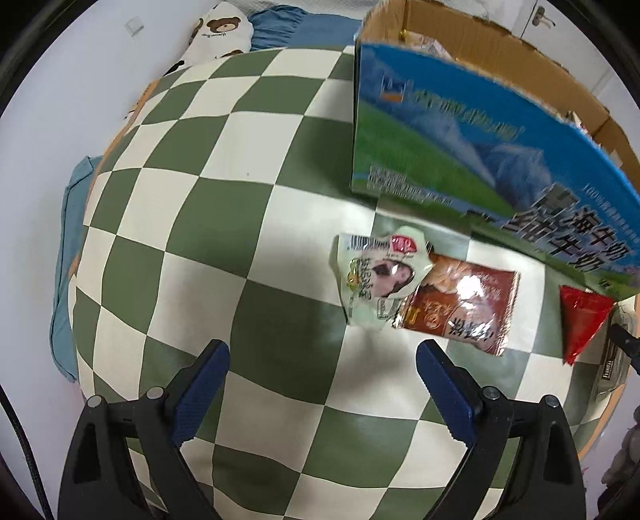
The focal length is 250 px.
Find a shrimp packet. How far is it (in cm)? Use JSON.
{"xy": [381, 271], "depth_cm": 15.2}
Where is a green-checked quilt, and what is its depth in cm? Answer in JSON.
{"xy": [219, 208], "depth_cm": 18.7}
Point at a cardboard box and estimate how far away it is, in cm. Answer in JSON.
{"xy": [470, 139], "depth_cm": 8.5}
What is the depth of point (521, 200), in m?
0.101
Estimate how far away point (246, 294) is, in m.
0.176
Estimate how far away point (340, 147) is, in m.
0.184
